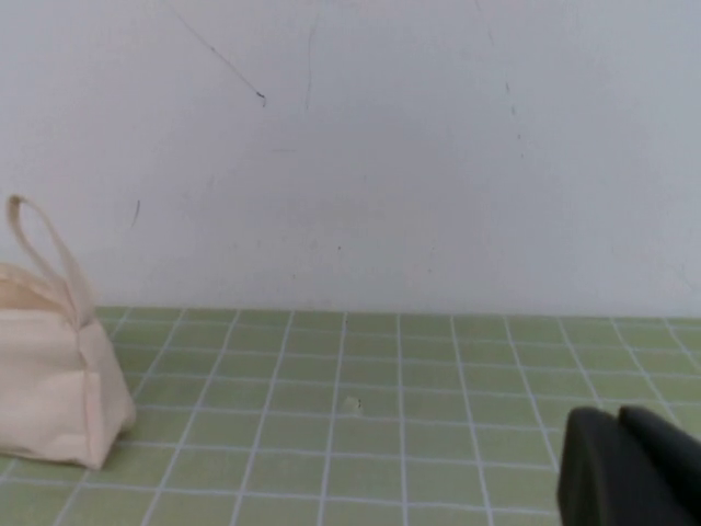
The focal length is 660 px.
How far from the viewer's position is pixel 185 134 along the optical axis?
0.566 m

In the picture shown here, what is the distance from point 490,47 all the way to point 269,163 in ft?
0.671

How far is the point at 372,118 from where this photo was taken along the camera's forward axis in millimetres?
559

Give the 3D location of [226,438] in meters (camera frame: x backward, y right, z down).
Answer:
(-0.455, -0.083, 0.110)

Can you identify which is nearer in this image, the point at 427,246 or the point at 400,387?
the point at 400,387

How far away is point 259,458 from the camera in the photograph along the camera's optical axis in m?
0.438

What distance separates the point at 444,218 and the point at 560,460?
238 mm

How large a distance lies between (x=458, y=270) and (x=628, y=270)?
15.6 centimetres

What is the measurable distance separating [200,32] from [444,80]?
0.198 meters

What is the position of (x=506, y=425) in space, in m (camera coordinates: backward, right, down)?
(-0.480, 0.114, 0.107)

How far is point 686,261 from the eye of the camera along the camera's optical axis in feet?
2.023

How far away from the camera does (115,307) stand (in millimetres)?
625

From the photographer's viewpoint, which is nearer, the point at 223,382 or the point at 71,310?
the point at 71,310

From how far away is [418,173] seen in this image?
580 millimetres

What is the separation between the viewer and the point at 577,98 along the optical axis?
1.811 feet

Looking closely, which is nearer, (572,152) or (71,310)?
(71,310)

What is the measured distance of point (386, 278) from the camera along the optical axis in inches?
24.61

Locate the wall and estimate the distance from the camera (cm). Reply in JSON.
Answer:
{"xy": [383, 153], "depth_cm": 57.2}

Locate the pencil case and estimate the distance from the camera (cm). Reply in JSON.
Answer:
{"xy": [49, 384], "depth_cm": 39.3}
